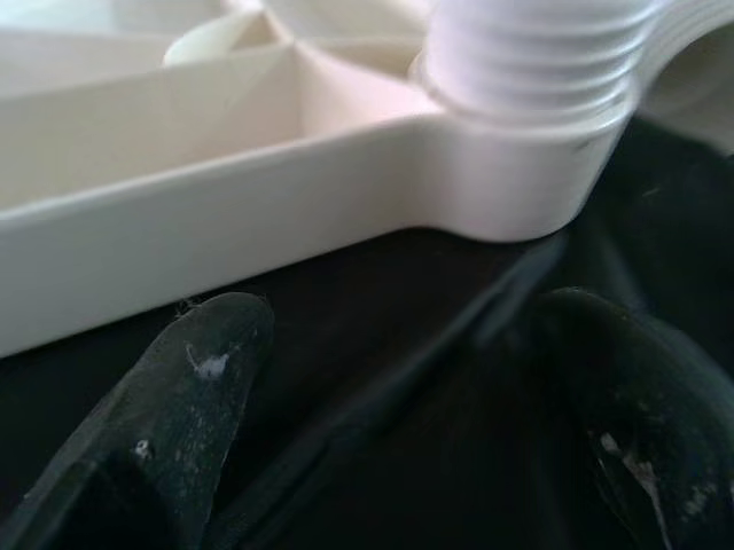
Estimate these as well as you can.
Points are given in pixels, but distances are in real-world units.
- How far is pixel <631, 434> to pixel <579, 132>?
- 6.2 cm.
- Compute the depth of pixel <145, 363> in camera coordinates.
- 6.7 cm.
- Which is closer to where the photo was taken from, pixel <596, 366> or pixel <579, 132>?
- Pixel <596, 366>.
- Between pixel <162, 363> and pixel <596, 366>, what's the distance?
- 6.9 cm.
